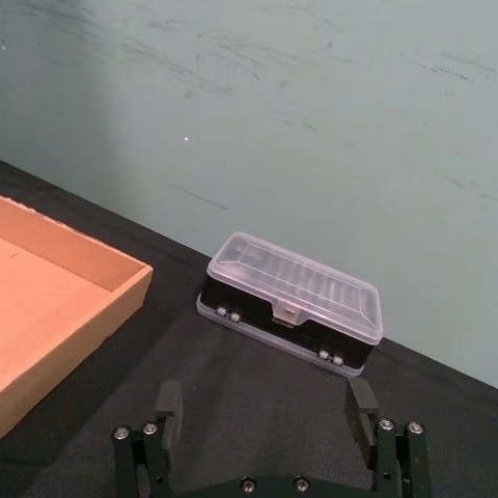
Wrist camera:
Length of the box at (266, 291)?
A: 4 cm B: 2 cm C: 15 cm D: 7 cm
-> C
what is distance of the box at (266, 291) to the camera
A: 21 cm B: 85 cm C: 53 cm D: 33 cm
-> D
